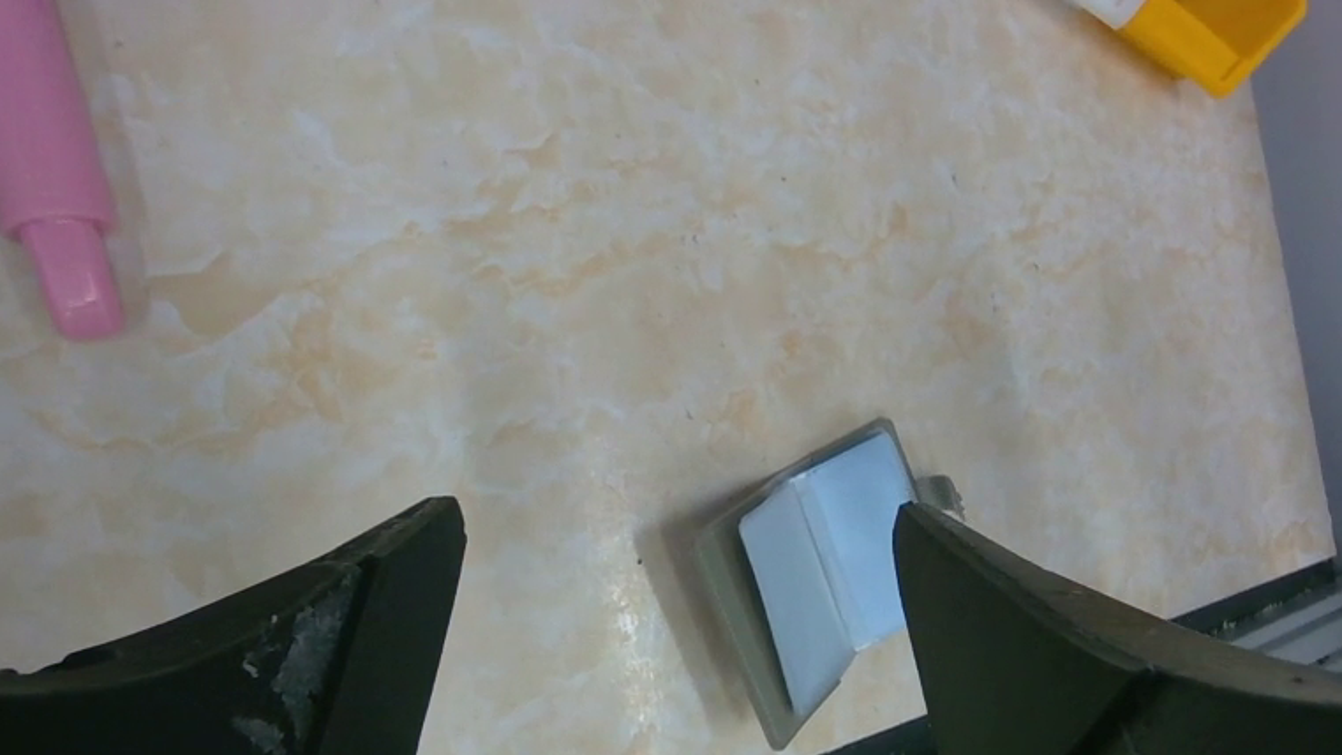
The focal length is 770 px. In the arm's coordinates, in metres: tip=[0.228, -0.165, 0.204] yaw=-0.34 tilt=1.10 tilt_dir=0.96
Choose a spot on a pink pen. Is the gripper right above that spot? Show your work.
Pink pen: pixel (2, 44)
Spot straight below the gripper: (466, 536)
Gap right in the picture ≈ -0.158 m
Gap up in the picture ≈ 0.151 m
Picture right, in the arm's axes = (cos(yaw), sin(yaw)) = (cos(-0.34), sin(-0.34)) = (0.943, -0.333)
Picture up, in the arm's axes = (-sin(yaw), cos(yaw)) = (0.333, 0.943)
Move = gap right * picture right + gap up * picture up = -0.158 * (0.943, -0.333) + 0.151 * (0.333, 0.943) = (-0.099, 0.195) m
Target = tip + move = (0.228, -0.165) + (-0.099, 0.195) = (0.129, 0.030) m
Distance to move = sqrt((-0.099)^2 + 0.195^2) = 0.219 m
Lined up (within 0.02 m)? 0.219 >= 0.02, so no
